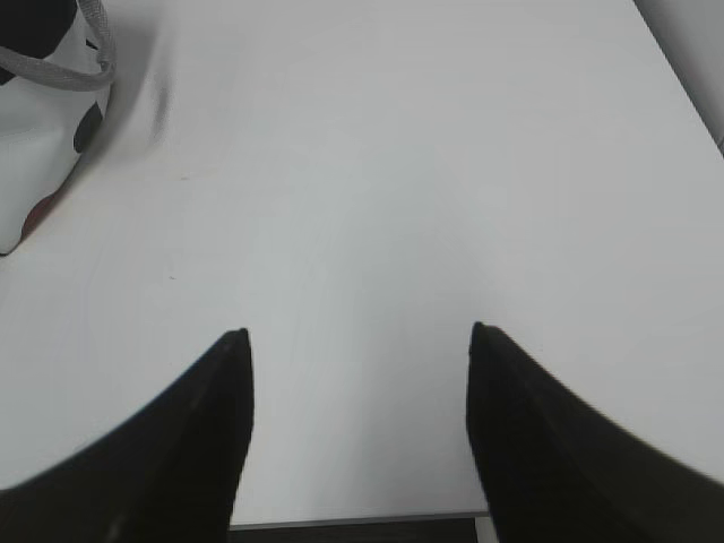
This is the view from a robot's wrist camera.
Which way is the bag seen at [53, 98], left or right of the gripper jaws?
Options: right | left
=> left
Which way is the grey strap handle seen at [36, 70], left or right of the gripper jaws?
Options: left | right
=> left
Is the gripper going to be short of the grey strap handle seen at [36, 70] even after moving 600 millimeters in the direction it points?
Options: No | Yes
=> No
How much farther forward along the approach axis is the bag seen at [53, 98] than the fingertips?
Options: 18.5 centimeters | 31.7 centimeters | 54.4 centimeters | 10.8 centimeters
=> 31.7 centimeters
